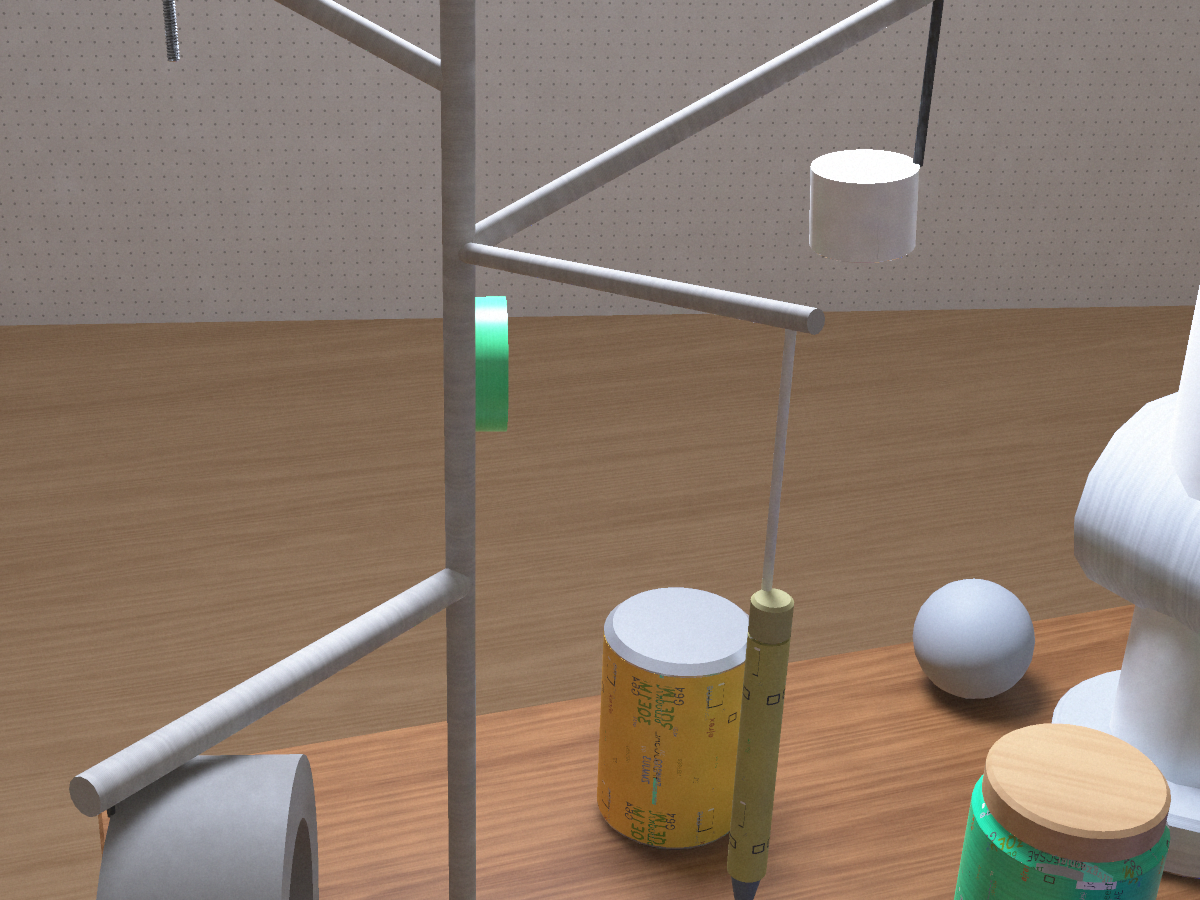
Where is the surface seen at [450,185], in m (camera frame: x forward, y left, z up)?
(0.510, 0.046, 0.082)

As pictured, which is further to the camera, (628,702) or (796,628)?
(796,628)

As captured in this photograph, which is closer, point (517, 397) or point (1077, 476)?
point (1077, 476)

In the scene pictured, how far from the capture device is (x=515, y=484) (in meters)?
2.658

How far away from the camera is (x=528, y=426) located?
284.5cm

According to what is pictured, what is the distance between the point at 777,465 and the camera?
0.436 meters

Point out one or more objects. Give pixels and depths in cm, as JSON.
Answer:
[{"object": "jar", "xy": [1065, 819], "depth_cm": 61.3}, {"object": "ball", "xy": [973, 638], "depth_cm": 89.3}]

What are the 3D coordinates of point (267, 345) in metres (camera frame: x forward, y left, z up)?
(3.111, 0.625, 0.197)

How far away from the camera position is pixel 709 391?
9.829 ft

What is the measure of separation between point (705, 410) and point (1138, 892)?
7.598 feet

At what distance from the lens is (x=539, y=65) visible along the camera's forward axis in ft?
10.008

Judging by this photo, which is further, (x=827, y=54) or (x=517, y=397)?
(x=517, y=397)

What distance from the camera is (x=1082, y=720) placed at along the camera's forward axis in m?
0.856

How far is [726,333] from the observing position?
323.6 cm

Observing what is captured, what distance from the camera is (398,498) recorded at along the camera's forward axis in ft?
8.544

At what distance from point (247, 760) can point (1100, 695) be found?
0.541 meters

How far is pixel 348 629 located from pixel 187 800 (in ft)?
0.287

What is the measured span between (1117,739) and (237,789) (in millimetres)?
364
